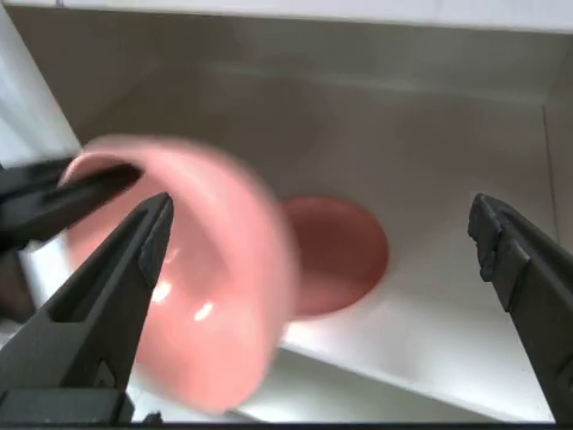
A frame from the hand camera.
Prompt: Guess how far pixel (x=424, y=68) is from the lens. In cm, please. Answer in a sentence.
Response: The distance from the camera to pixel (x=424, y=68) is 60.2 cm.

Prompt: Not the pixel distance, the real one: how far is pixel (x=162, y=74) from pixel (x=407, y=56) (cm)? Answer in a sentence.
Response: The distance from pixel (x=162, y=74) to pixel (x=407, y=56) is 43.6 cm.

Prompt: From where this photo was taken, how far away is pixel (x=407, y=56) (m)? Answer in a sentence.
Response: Relative to the camera, pixel (x=407, y=56) sits at a depth of 0.604 m.

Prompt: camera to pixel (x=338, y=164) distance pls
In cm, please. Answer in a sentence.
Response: Pixel (x=338, y=164) sits 49.6 cm from the camera.

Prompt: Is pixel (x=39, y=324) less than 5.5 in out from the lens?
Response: Yep

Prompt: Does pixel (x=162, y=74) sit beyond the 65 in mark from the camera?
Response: Nope

